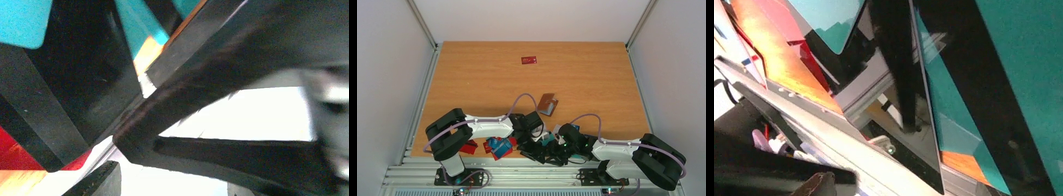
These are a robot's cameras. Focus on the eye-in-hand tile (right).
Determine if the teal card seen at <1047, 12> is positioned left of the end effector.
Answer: No
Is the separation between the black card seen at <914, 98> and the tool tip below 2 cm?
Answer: No
